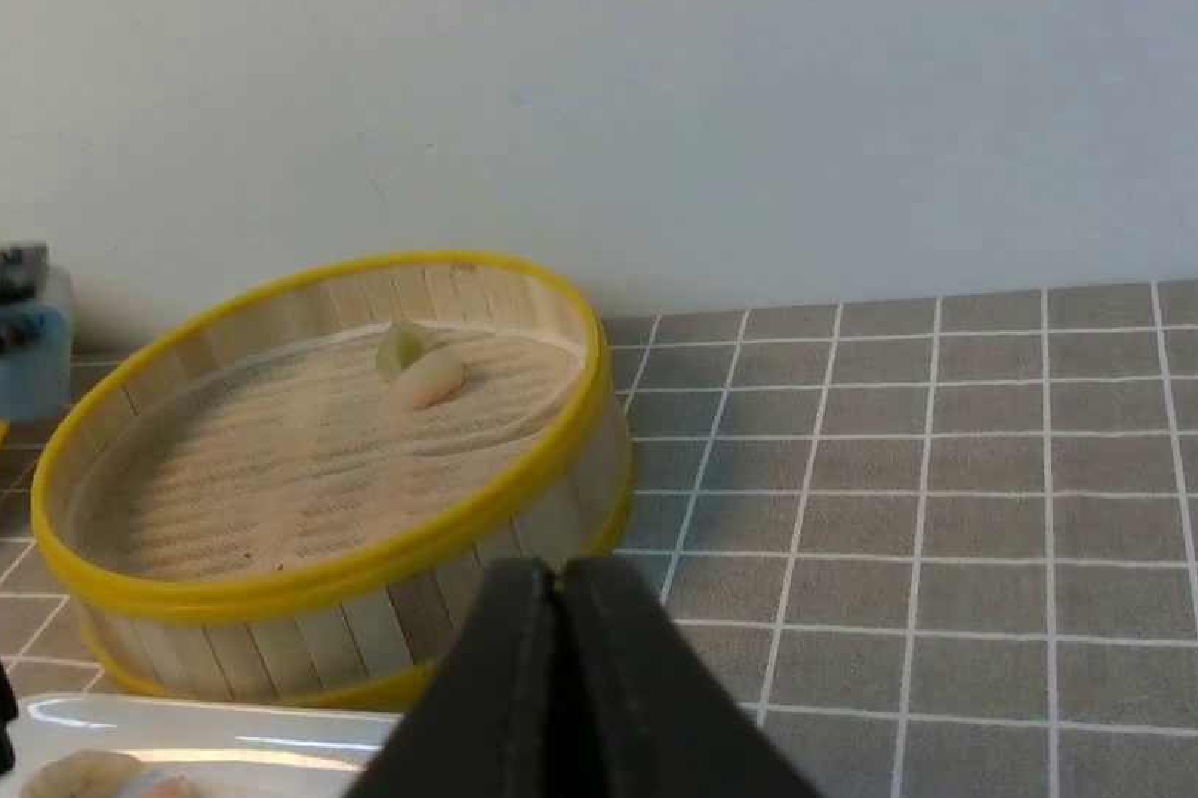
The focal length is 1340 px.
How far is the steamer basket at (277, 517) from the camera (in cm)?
55.1
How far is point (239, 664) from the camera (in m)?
0.52
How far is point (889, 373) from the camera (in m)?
0.63
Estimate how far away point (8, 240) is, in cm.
84.4
